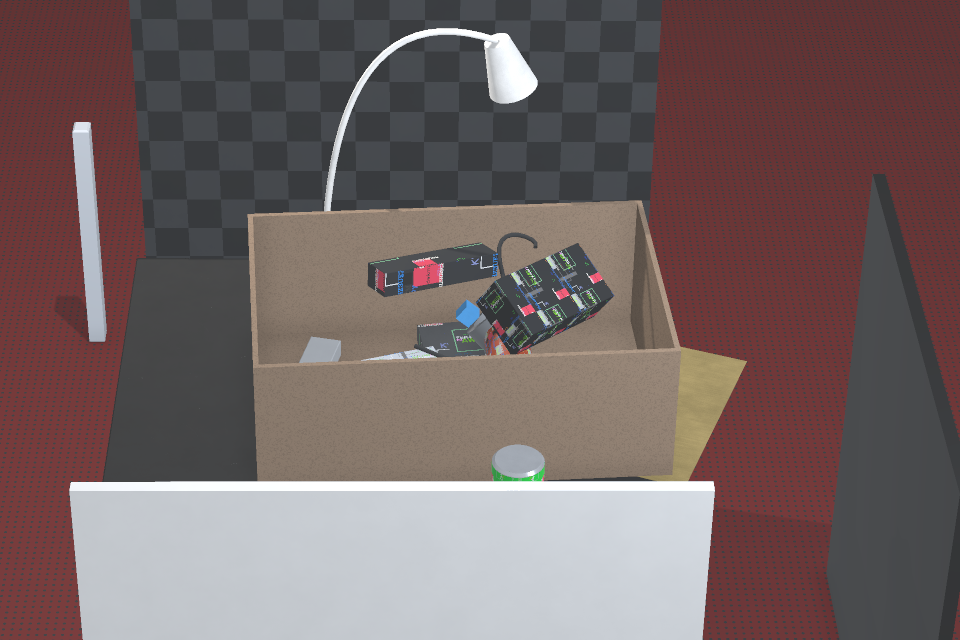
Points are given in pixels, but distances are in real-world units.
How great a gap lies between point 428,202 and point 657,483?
1.086 meters

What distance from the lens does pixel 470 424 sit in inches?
149.35

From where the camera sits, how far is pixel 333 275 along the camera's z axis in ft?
13.449

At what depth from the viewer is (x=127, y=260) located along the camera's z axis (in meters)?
5.548

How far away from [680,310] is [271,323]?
1.482 metres

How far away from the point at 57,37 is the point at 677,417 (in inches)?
110.07

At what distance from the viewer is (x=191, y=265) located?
4.312 m

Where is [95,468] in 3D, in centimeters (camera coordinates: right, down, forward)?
(-71.5, 27.6, 496.8)

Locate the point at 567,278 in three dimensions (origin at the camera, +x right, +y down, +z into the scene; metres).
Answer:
(0.128, -0.061, 3.900)

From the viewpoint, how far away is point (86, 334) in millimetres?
5325

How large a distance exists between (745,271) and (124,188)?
4.440 feet

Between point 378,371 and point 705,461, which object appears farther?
point 705,461

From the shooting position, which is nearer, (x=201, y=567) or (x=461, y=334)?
(x=201, y=567)

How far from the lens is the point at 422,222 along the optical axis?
13.317 feet

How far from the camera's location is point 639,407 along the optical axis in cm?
380.3

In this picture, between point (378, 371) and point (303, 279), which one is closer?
point (378, 371)

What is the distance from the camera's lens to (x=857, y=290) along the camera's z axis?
549.9 centimetres
